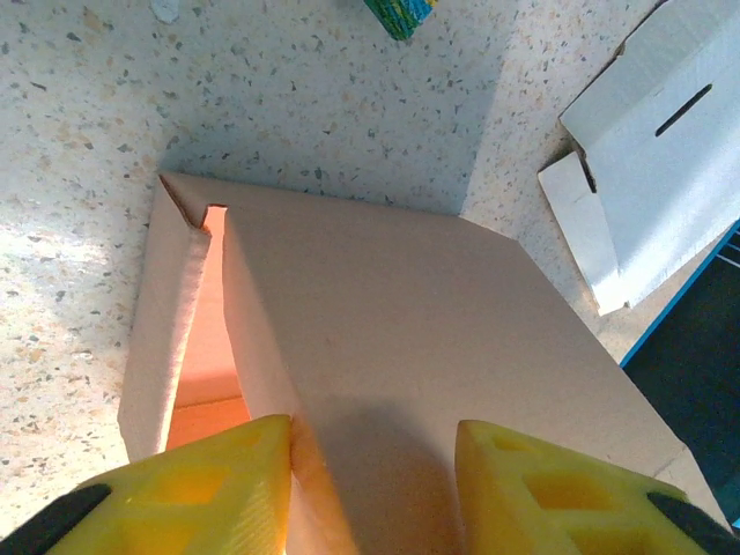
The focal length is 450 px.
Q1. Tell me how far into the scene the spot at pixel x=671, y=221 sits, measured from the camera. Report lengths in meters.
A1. 0.344 m

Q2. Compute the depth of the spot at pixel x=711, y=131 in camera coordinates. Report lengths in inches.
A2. 11.3 in

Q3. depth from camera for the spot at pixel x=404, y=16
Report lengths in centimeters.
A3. 13.3 cm

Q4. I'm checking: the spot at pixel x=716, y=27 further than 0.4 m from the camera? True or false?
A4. false

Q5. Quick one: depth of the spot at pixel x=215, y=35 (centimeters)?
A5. 12.8 cm

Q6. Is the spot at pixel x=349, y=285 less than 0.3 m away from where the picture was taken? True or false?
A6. true

